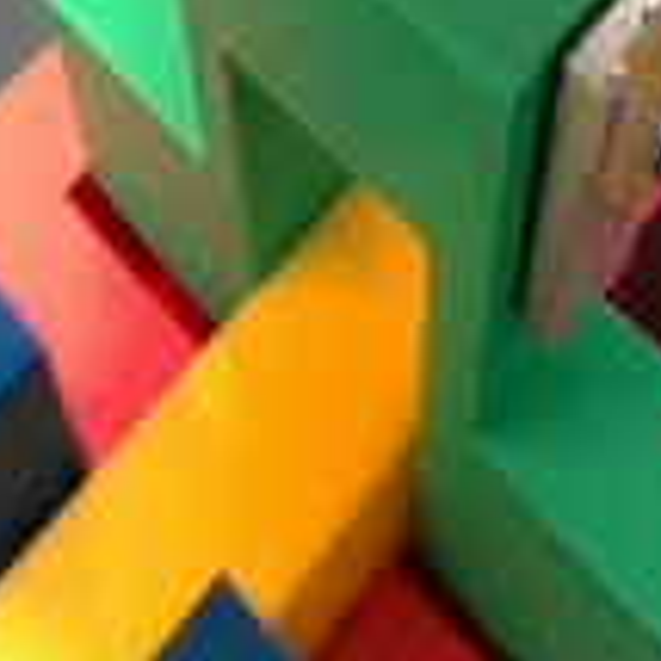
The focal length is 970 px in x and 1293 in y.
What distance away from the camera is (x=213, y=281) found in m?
0.200

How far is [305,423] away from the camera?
168mm

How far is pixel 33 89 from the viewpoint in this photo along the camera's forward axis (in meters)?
0.243

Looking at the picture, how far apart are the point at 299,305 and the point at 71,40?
63mm

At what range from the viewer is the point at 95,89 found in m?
0.198

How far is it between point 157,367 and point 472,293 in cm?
9.7

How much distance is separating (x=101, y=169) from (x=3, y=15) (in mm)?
137

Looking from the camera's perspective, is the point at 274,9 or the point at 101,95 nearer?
the point at 274,9

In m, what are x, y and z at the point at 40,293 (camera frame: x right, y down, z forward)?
(-0.065, -0.006, 0.216)

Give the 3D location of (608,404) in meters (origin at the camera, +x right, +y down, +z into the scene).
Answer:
(0.044, 0.009, 0.151)

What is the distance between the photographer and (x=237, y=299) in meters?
0.195

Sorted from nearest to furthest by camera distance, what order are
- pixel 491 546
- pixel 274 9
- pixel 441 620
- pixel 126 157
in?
pixel 274 9
pixel 491 546
pixel 441 620
pixel 126 157

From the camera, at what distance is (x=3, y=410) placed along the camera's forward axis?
0.145 meters

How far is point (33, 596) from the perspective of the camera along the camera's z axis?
0.515 ft

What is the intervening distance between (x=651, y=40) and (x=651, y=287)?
0.340ft

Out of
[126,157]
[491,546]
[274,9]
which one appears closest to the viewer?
[274,9]

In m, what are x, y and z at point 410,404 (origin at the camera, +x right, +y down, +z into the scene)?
(0.014, 0.010, 0.169)

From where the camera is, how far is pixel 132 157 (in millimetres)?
200

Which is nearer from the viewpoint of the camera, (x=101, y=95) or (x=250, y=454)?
(x=250, y=454)

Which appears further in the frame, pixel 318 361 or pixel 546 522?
pixel 318 361

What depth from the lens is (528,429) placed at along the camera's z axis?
0.149 meters

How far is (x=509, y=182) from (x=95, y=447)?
11.5 centimetres
